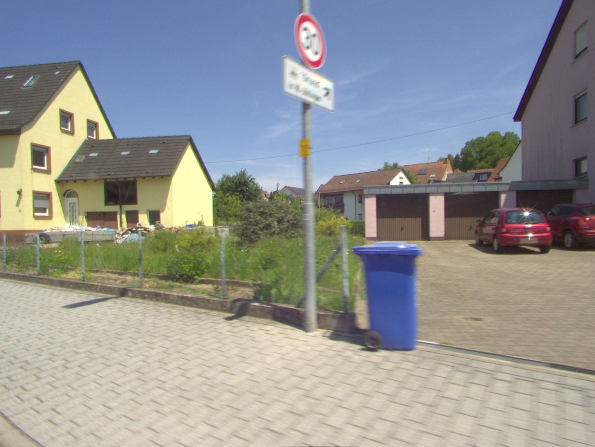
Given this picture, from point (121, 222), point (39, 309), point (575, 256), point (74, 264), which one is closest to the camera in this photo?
point (39, 309)

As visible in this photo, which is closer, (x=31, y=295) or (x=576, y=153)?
(x=31, y=295)

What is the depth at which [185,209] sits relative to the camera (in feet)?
83.2

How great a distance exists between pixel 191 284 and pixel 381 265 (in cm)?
529

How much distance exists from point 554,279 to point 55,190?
1086 inches

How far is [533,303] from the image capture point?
543cm

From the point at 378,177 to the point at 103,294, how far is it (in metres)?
53.6

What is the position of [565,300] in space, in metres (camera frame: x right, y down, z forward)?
(4.26, 1.17, 5.54)

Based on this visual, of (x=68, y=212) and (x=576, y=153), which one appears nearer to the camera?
(x=576, y=153)

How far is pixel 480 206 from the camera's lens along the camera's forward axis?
1647 centimetres

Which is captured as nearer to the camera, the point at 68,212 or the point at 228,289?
the point at 228,289

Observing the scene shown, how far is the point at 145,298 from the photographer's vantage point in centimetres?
656

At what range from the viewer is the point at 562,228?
12.2m

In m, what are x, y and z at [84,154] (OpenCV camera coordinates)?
(-14.84, -4.66, 26.53)

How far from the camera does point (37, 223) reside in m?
23.5

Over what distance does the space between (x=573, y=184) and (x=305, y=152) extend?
53.4 ft

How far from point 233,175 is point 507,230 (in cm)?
6184

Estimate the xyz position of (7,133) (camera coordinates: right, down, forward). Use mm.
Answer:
(-16938, -5062, 22502)

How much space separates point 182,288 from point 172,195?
1819cm

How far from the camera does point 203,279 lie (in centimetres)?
808

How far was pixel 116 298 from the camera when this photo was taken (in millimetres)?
6719

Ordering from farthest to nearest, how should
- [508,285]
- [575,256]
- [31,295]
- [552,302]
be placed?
[575,256], [31,295], [508,285], [552,302]

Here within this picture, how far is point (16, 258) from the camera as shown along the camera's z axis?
11613 mm
